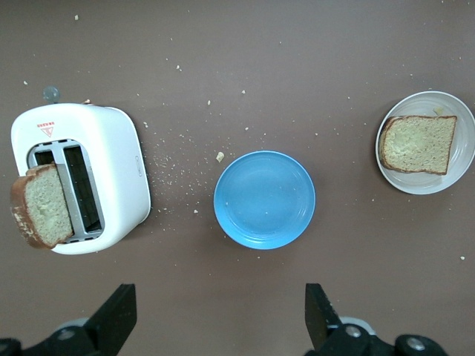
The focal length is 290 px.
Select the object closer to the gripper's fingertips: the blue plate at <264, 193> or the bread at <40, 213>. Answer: the bread
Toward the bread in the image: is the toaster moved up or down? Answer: down
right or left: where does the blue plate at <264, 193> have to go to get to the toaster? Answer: left
